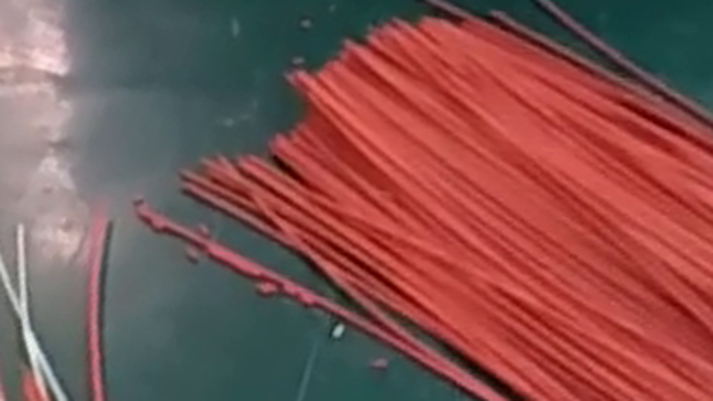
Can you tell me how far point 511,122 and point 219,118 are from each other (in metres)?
0.08

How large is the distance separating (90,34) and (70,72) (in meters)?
0.02

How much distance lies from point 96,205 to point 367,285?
0.257 feet

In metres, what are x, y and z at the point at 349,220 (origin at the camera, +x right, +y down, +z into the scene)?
(-0.002, 0.005, 0.356)

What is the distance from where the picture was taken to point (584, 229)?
339 millimetres

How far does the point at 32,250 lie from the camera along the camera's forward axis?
0.35 meters

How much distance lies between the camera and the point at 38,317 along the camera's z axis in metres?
0.33

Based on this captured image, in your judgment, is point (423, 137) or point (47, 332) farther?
point (423, 137)

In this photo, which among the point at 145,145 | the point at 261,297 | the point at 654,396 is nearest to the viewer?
the point at 654,396

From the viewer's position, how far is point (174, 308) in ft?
1.11

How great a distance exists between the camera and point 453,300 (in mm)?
336

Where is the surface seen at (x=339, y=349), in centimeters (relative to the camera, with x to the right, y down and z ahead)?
(-0.4, 3.5, 33.0)

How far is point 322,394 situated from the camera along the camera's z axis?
0.32 meters

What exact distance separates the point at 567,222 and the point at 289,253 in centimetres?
7.0

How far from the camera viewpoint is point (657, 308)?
1.065 feet

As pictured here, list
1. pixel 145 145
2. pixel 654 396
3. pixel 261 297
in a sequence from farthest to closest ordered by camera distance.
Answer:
pixel 145 145 → pixel 261 297 → pixel 654 396

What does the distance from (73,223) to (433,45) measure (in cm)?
11.0

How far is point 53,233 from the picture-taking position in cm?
36.1

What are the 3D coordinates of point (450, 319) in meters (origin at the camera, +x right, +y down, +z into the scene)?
(0.022, 0.028, 0.333)

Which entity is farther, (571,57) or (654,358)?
(571,57)

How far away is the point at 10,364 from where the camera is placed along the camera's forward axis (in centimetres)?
32.2

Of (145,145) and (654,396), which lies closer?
(654,396)

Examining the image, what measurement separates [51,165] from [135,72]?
4.7 cm
